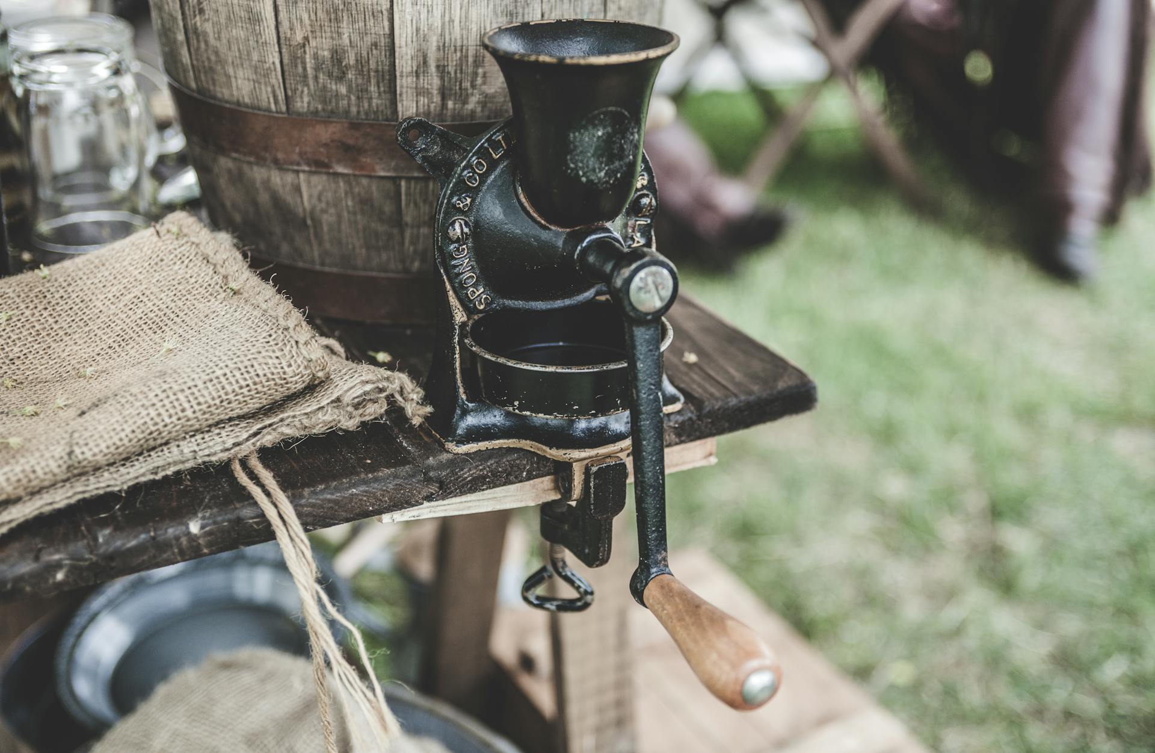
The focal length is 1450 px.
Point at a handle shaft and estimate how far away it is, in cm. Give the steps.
Location: (715, 644)
Opposite edges: (650, 581), (769, 699)
Apparent size = sqrt((769 - 650)**2 + (699 - 581)**2) = 168 px
Actual size ~ 7.1 cm
Distance from the camera = focal length * actual size / apparent size = 1450 * 7.1 / 168 = 61.3 cm
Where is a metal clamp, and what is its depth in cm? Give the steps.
Location: (579, 529)
Opposite edges: (548, 610), (606, 457)
Apparent size = sqrt((606 - 548)**2 + (610 - 457)**2) = 164 px
Actual size ~ 8.5 cm
Distance from the camera = focal length * actual size / apparent size = 1450 * 8.5 / 164 = 75.2 cm
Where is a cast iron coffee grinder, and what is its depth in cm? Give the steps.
Location: (573, 312)
Opposite edges: (513, 26), (725, 700)
Apparent size = sqrt((725 - 513)**2 + (700 - 26)**2) = 707 px
Actual size ~ 33.8 cm
Distance from the camera = focal length * actual size / apparent size = 1450 * 33.8 / 707 = 69.3 cm
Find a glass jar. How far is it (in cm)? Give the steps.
Location: (83, 148)
Opposite edges: (72, 49), (95, 247)
Apparent size = sqrt((95 - 72)**2 + (247 - 49)**2) = 199 px
Actual size ~ 12.6 cm
Distance from the camera = focal length * actual size / apparent size = 1450 * 12.6 / 199 = 91.8 cm
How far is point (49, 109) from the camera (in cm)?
90.8
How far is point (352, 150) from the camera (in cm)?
76.4
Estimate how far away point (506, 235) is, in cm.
70.5
